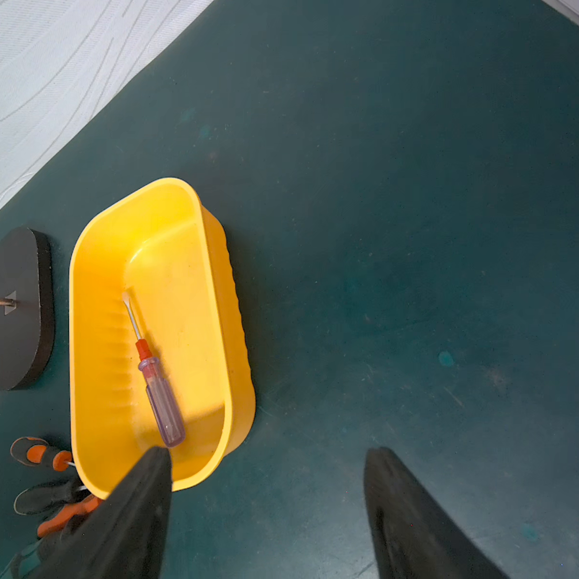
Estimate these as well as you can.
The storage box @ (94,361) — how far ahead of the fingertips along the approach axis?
About 0.197 m.
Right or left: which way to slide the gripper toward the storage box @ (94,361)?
Left.
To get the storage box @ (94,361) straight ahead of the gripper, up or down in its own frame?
Down.
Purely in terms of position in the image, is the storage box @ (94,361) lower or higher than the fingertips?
Higher.
